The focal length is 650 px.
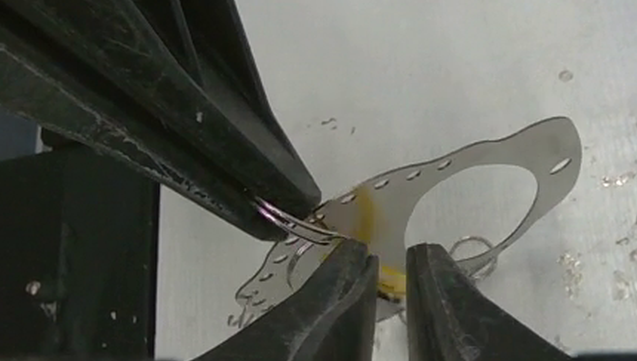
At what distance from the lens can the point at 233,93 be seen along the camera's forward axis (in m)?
0.155

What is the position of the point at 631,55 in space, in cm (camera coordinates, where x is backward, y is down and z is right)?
(-30.8, -6.4, 15.9)

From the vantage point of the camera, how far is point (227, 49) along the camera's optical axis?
0.545 ft

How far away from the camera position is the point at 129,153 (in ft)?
0.449

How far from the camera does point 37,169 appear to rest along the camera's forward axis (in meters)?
0.432

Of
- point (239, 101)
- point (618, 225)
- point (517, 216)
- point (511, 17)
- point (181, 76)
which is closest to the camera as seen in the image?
point (181, 76)

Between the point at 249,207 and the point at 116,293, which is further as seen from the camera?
the point at 116,293

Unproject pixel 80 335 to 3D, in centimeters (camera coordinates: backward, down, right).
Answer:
(-38.5, 8.8, -13.4)

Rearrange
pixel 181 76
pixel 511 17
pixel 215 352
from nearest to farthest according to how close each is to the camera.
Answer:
pixel 215 352 → pixel 181 76 → pixel 511 17

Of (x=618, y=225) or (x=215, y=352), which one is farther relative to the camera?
(x=618, y=225)

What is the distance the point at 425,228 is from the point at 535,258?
0.187 ft

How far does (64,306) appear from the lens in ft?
1.294

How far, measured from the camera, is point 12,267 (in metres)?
0.417

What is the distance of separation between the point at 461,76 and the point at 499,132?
0.130 ft

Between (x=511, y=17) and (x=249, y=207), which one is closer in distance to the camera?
(x=249, y=207)

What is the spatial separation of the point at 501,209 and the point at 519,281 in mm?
37

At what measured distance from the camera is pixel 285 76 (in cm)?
38.5

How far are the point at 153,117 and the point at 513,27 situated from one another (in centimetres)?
25.3

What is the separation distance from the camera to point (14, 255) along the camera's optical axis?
41.9 centimetres

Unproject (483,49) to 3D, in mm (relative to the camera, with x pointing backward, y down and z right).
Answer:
(-341, -71, 90)

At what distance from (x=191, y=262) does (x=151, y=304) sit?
33mm

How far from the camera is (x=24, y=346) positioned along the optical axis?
396 mm
